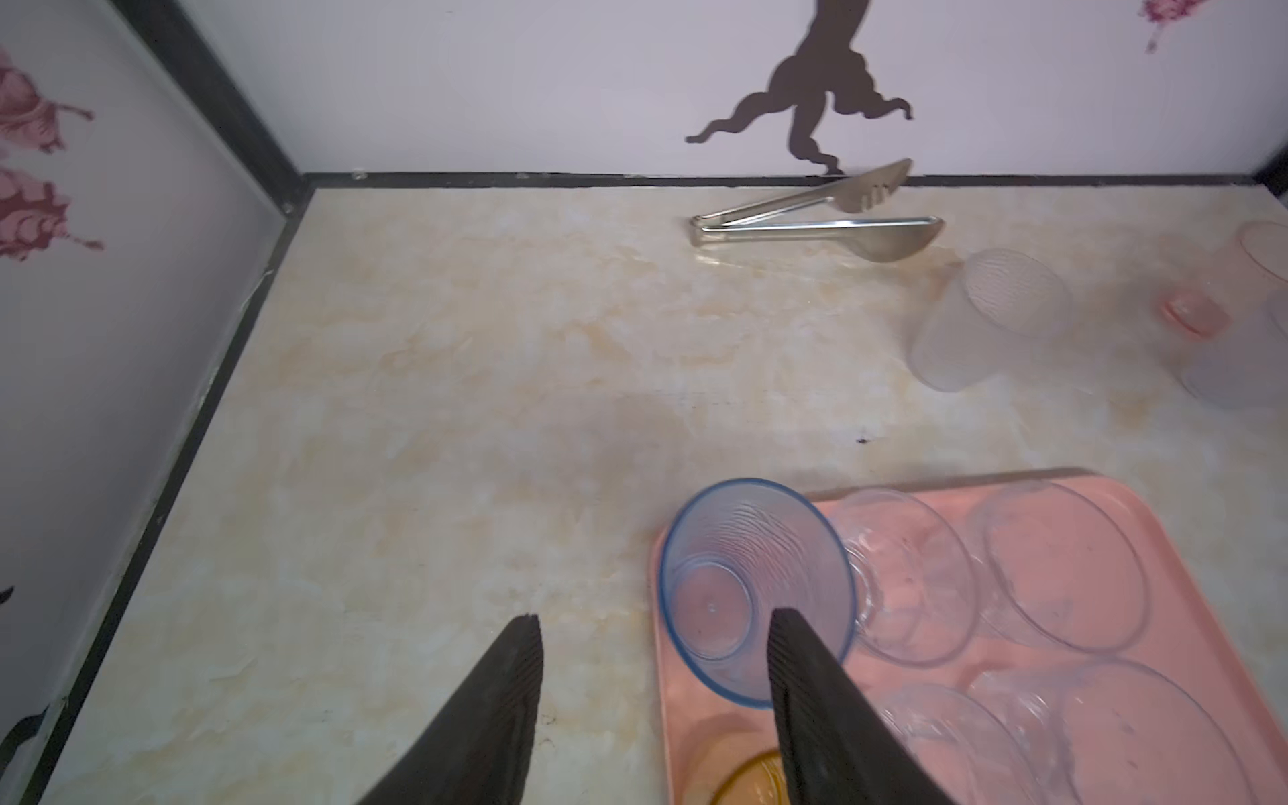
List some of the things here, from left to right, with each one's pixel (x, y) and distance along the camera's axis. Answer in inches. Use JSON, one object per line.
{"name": "metal tongs", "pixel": [877, 240], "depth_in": 17.3}
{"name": "clear plastic cup", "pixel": [914, 581], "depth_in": 12.6}
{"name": "clear plastic cup", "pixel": [960, 745], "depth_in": 10.9}
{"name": "clear plastic cup", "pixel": [991, 284], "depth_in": 13.4}
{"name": "clear plastic cup", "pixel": [1054, 569], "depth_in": 12.8}
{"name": "clear plastic cup", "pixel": [1104, 732], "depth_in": 11.1}

